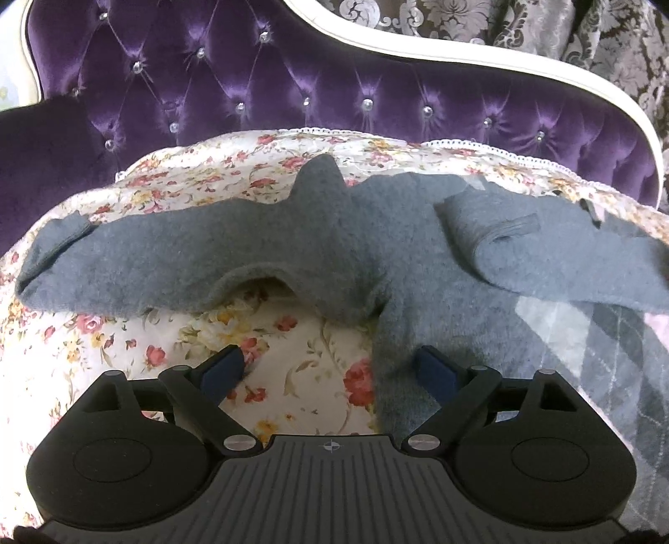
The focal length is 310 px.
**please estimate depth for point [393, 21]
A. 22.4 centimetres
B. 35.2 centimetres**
B

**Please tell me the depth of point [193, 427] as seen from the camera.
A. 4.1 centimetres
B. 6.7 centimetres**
B

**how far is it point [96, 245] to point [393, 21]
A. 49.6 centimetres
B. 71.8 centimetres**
A

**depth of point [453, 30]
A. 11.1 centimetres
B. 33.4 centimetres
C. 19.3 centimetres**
B

